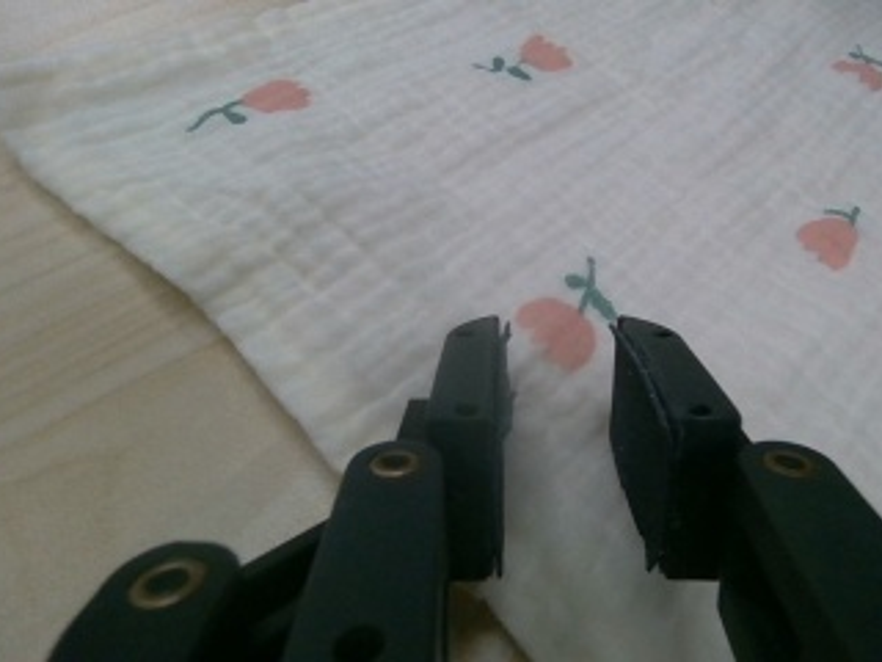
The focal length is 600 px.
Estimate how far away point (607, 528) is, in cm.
8.9
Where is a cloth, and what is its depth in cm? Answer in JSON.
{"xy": [390, 169], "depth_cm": 14.5}
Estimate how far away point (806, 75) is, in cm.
19.3
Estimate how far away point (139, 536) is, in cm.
9.4
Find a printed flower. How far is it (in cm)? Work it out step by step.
Position in the image: (828, 235)
Edge pixels: (797, 234), (855, 239)
Size in pixels = √((855 − 797)² + (239 − 234)²) = 58 px
True size ≈ 1.6 cm
Depth = focal length × true size / size in pixels = 600 × 1.6 / 58 = 16.6 cm
